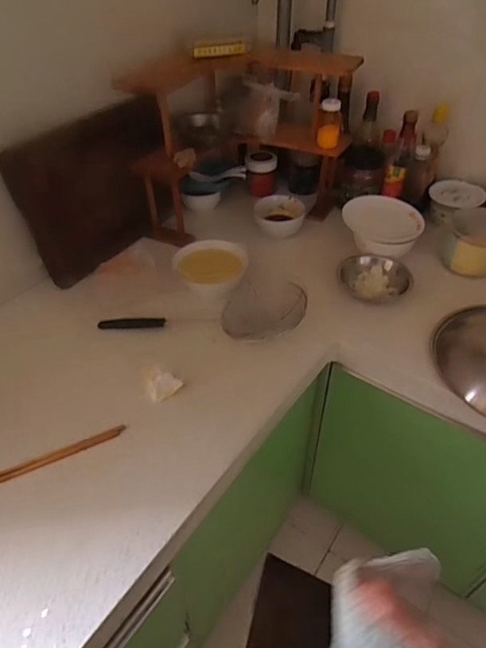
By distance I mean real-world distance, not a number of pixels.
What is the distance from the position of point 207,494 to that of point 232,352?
9.91 inches

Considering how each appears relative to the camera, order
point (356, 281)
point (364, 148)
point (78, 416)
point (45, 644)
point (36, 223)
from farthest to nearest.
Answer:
1. point (364, 148)
2. point (356, 281)
3. point (36, 223)
4. point (78, 416)
5. point (45, 644)

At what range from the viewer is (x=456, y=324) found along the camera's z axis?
0.88 m

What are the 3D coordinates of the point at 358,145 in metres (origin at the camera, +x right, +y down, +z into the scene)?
(0.277, -0.427, 1.075)

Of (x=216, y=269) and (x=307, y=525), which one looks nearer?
(x=216, y=269)

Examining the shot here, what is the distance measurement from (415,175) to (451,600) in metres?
1.09

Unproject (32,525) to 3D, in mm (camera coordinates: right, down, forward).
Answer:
(-278, 266, 599)

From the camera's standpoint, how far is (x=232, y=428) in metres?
0.68

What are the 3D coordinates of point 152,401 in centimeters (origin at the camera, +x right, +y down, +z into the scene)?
(-14.5, 12.5, 72.4)

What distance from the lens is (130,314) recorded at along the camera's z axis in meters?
0.86

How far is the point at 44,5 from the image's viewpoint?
1.25 metres

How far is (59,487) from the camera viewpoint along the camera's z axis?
638mm

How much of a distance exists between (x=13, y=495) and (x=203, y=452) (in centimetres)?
26.4

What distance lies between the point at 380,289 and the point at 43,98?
41.52 inches

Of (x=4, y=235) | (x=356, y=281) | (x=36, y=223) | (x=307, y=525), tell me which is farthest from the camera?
(x=307, y=525)

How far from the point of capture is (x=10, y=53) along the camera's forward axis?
4.002ft

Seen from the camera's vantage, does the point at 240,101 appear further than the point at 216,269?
Yes

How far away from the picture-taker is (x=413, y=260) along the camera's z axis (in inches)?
36.90

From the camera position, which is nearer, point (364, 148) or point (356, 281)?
point (356, 281)

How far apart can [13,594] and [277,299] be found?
0.58 metres

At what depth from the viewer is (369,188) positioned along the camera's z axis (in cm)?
105.4

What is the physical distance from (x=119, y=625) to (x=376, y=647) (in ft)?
1.26

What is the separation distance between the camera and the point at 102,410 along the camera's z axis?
0.72 m
